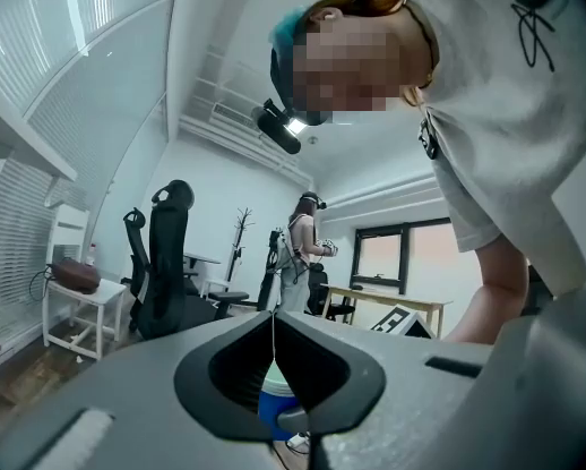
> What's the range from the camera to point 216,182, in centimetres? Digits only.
271.1
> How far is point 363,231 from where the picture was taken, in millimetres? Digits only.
3050
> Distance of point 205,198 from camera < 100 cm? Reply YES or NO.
NO.
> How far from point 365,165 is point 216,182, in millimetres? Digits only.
2675
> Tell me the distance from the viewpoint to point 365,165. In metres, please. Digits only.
2.837
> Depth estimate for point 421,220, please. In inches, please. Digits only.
87.9
